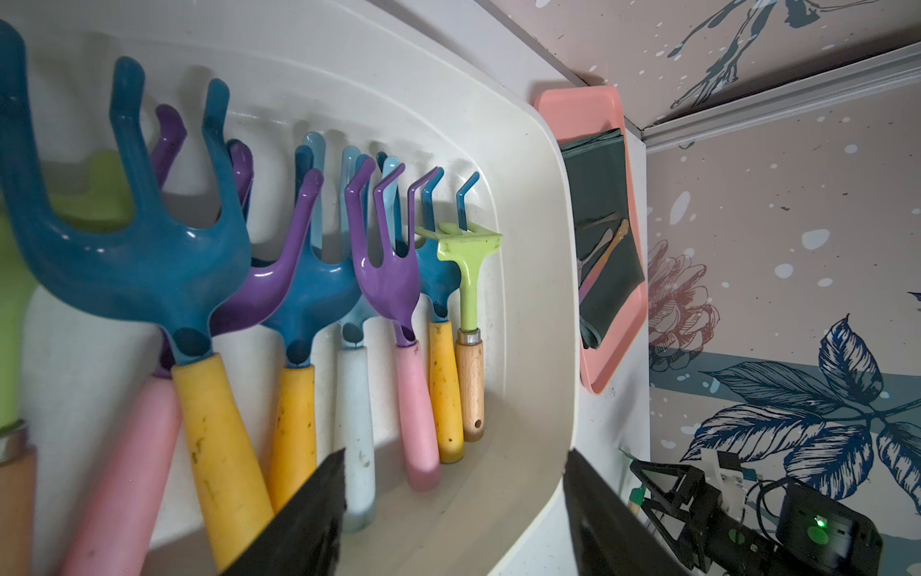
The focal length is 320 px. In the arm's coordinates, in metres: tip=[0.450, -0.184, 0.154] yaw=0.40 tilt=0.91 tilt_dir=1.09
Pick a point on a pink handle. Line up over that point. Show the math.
Pink handle: pixel (107, 550)
Spot straight below the gripper: (309, 392)
Offset right in the picture ~ -0.073 m
Offset up in the picture ~ -0.043 m
Picture right, in the arm's axes = (cos(yaw), sin(yaw)) = (cos(0.40), sin(0.40)) = (0.921, 0.389)
Picture up, in the arm's axes = (-sin(yaw), cos(yaw)) = (-0.389, 0.921)
Move = offset right * picture right + offset up * picture up = -0.073 * (0.921, 0.389) + (-0.043) * (-0.389, 0.921) = (-0.051, -0.068) m
New position = tip + move = (0.450, -0.184) + (-0.051, -0.068) = (0.399, -0.252) m
Distance to move = sqrt((-0.051)**2 + (-0.068)**2) = 0.085 m
Already lined up (within 0.02 m)? 0.085 >= 0.02, so no
